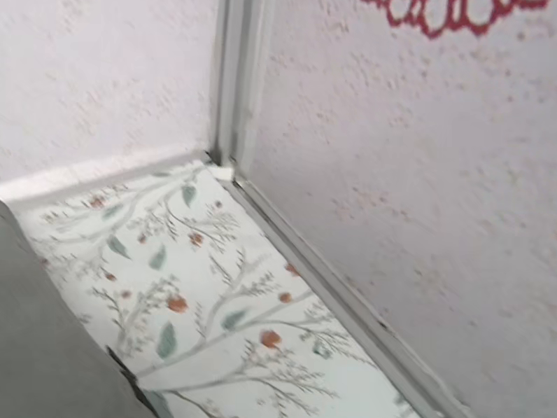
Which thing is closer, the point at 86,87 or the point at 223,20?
the point at 86,87

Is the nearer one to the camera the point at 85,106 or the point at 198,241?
the point at 198,241

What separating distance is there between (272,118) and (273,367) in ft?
0.866

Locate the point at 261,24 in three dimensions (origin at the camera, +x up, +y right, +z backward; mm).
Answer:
(170, -21, -493)

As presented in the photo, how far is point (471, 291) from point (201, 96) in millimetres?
321

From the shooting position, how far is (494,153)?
352 millimetres

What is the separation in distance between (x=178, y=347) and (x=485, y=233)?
21.6 cm

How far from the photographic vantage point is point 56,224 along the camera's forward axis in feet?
1.370

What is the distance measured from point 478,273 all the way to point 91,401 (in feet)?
0.892

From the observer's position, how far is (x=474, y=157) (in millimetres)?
363

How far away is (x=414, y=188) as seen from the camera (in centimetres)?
40.5

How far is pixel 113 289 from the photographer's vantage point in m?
0.373

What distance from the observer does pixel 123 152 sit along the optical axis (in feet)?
1.719

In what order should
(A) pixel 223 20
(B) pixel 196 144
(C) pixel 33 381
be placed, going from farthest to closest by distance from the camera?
(B) pixel 196 144 > (A) pixel 223 20 > (C) pixel 33 381

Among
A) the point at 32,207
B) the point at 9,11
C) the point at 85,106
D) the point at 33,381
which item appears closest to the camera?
the point at 33,381

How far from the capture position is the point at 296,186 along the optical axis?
521mm

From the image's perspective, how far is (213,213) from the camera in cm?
46.4

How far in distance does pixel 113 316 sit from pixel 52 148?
8.42 inches

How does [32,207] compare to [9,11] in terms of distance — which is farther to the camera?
[32,207]

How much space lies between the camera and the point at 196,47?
20.31 inches

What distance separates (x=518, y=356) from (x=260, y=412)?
170mm

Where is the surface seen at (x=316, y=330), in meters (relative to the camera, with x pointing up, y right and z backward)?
(-0.085, 0.024, -0.380)

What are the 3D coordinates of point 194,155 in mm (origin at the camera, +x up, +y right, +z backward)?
(60, -101, -568)
